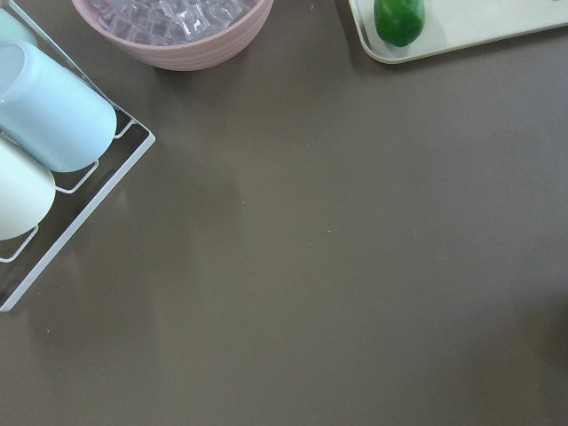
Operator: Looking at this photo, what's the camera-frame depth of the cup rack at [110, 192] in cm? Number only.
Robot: 42.2
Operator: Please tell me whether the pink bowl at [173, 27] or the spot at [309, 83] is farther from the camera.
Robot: spot at [309, 83]
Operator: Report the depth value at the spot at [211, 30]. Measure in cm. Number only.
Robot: 37.5
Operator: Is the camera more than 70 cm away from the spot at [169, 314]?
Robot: no
